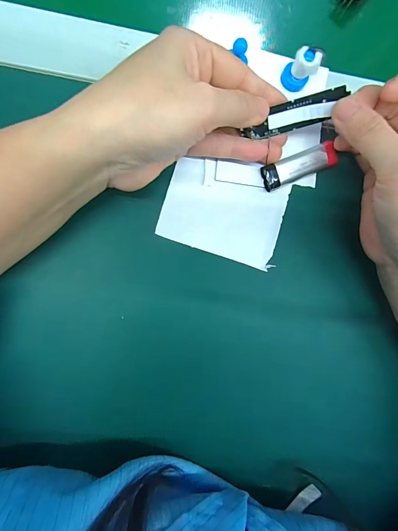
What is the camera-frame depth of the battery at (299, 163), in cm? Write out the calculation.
Edge pixels: (263, 180), (335, 151)
Actual span parallel to the image plane ≈ 5.3 cm
Span in pixels = √((335 − 263)² + (180 − 151)²) = 78 px
Focal length ≈ 310 px
Distance from the camera = focal length × actual span ÷ span in pixels = 310 × 5.3 ÷ 78 = 21.1 cm
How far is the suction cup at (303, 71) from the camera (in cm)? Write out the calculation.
Edge pixels: (317, 48), (285, 89)
Actual span parallel to the image plane ≈ 3.5 cm
Span in pixels = √((317 − 285)² + (89 − 48)²) = 52 px
Distance from the camera = focal length × actual span ÷ span in pixels = 310 × 3.5 ÷ 52 = 20.9 cm
